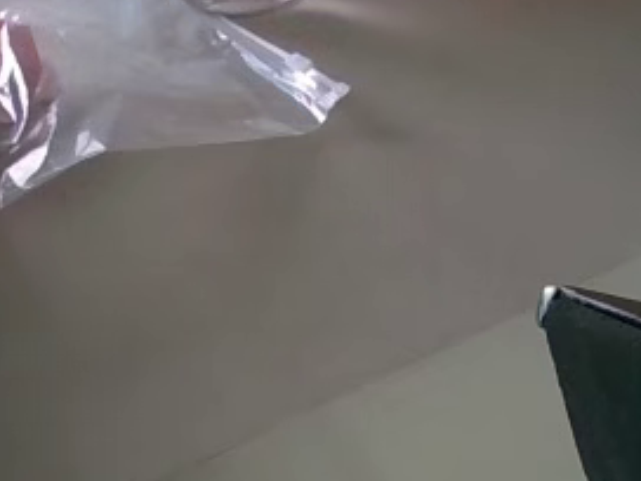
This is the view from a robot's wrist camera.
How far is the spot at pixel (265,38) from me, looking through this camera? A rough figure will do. It's about 39 centimeters away.
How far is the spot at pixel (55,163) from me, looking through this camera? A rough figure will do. It's about 32 centimeters away.
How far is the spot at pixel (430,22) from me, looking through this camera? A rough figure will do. It's about 39 centimeters away.
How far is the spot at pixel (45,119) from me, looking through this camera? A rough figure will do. It's about 33 centimeters away.
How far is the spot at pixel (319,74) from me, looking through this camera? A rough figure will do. It's about 36 centimeters away.
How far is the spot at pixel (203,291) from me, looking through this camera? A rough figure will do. It's about 29 centimeters away.
